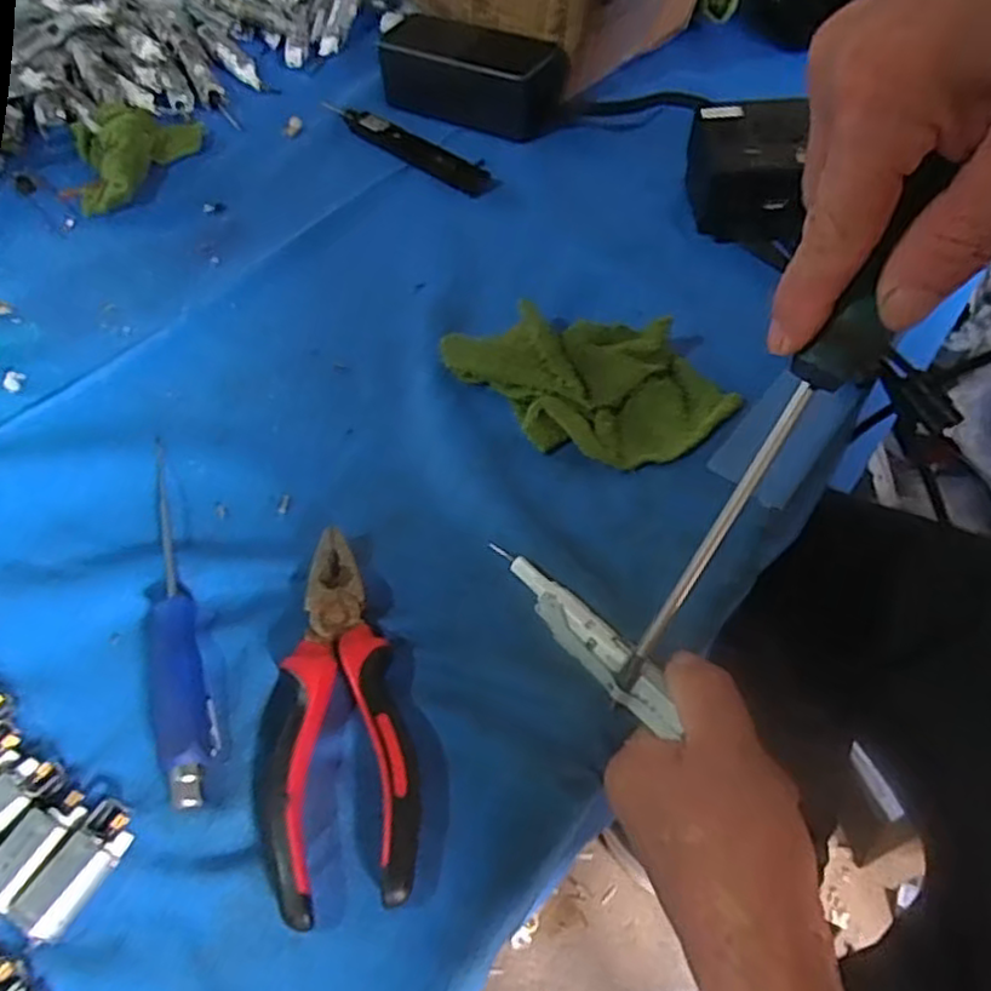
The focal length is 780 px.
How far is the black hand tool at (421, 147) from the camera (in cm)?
56.1
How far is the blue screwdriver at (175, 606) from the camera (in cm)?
34.9
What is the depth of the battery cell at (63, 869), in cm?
28.8
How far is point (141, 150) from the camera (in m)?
0.55
